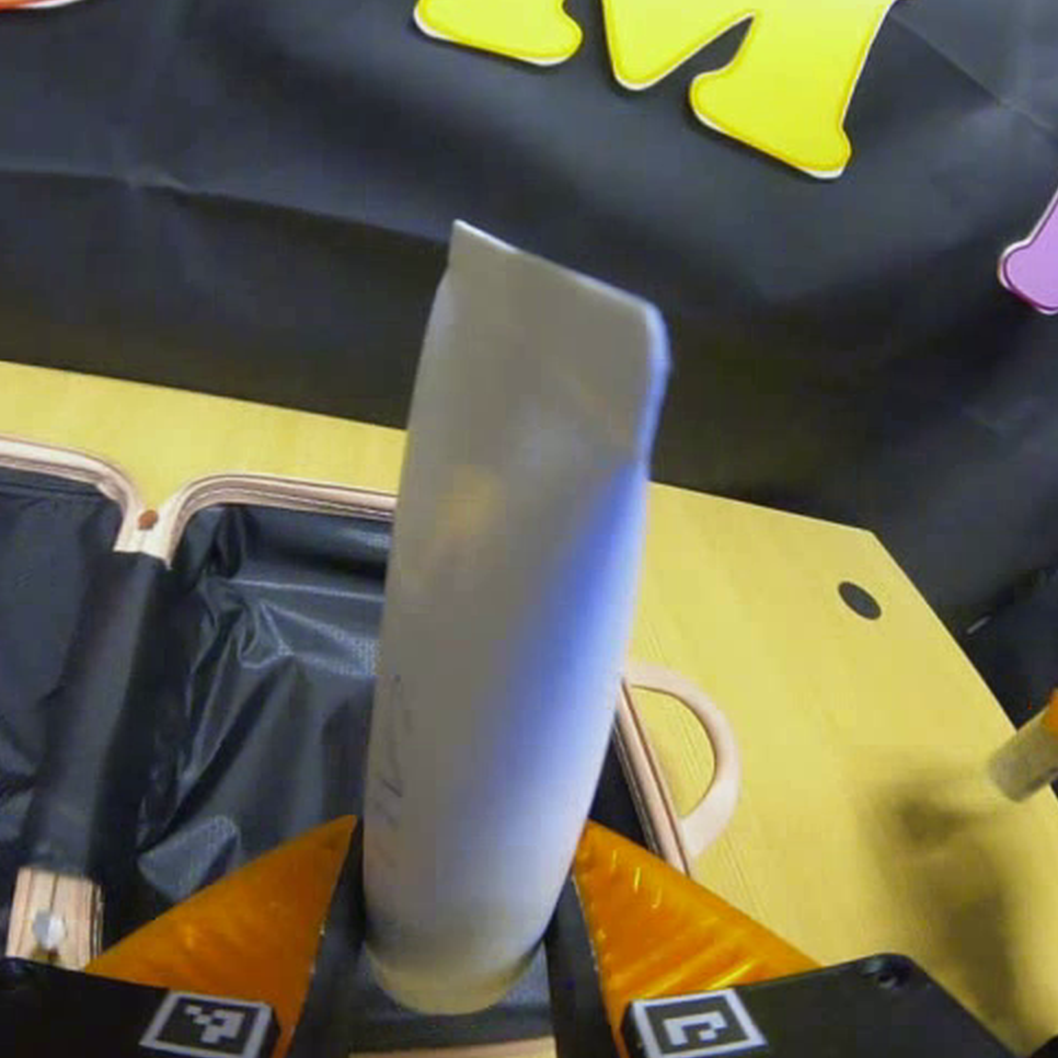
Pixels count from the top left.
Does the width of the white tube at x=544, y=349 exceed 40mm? no
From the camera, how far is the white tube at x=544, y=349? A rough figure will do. 7cm
